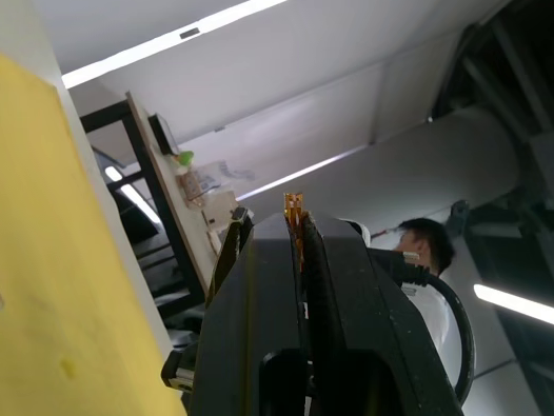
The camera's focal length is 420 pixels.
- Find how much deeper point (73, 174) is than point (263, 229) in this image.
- about 45.6 centimeters
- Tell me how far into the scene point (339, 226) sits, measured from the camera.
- about 8.5 centimeters
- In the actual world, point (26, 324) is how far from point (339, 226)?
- about 30.3 centimeters
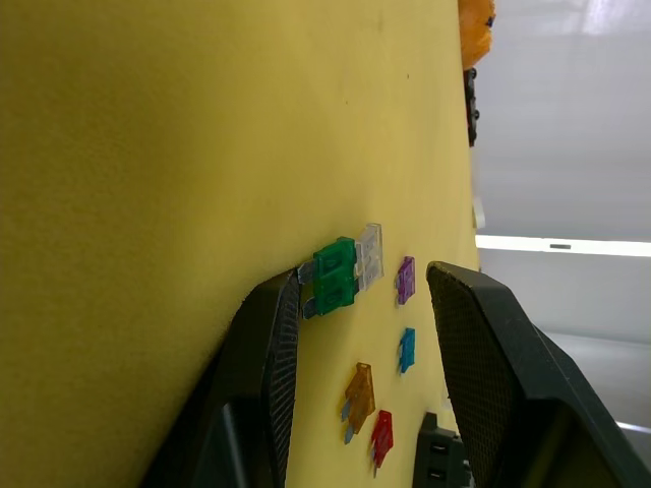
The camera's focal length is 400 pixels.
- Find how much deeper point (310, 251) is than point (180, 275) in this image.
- about 3.7 centimeters
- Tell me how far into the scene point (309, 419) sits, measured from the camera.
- about 9.9 centimeters
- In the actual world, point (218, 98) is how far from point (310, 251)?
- about 4.5 centimeters
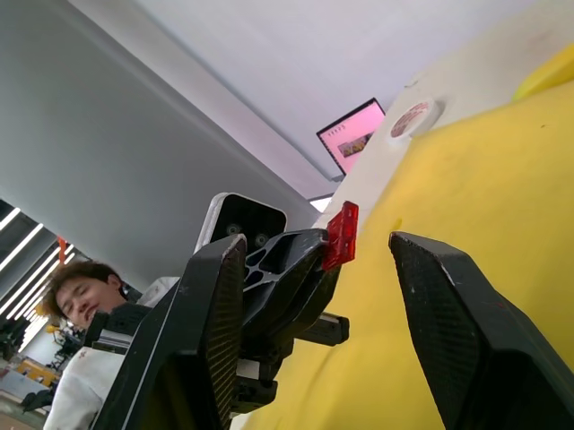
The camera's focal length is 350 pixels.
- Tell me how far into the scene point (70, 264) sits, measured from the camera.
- about 101.2 centimeters
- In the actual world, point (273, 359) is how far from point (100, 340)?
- about 6.5 centimeters
